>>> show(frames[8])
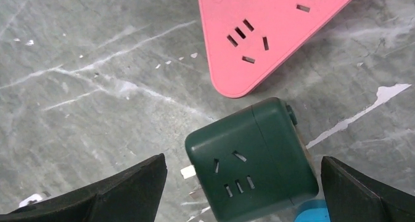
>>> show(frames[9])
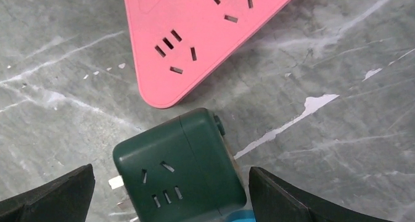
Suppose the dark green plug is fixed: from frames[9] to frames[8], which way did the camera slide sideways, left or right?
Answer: left
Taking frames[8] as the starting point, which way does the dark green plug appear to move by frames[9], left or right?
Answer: left
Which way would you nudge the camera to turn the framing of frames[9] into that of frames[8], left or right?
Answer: left
